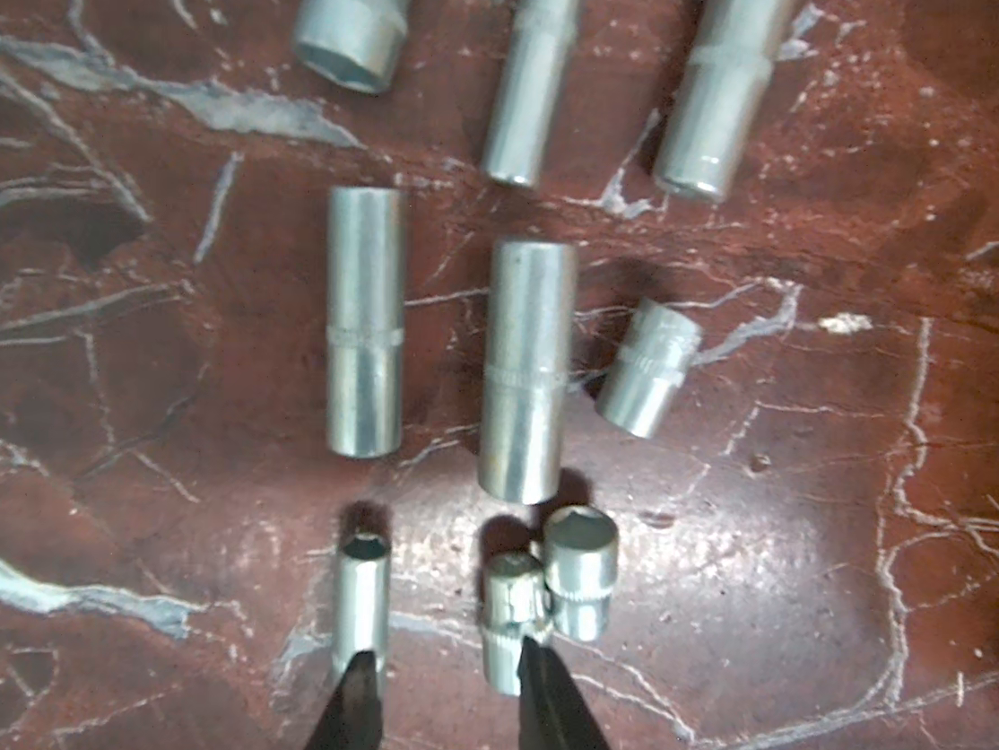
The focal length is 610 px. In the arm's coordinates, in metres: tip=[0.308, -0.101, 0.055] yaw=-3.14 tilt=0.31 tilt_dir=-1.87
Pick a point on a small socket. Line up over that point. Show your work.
Small socket: pixel (361, 606)
Where the gripper would land: (435, 539)
Offset right in the image ≈ -0.017 m
Offset up in the image ≈ -0.009 m
Image right, in the arm's axes = (cos(yaw), sin(yaw)) = (cos(-3.14), sin(-3.14)) = (-1.000, -0.002)
Image up, in the arm's axes = (-sin(yaw), cos(yaw)) = (0.002, -1.000)
Move = offset right · image right + offset up · image up = -0.017 · (-1.000, -0.002) + (-0.009) · (0.002, -1.000) = (0.017, 0.009) m
Target = tip + move = (0.308, -0.101) + (0.017, 0.009) = (0.325, -0.092) m
Length of the move = √(0.017² + 0.009²) = 0.019 m
Already lined up (within 0.02 m)? 0.019 < 0.02, so yes
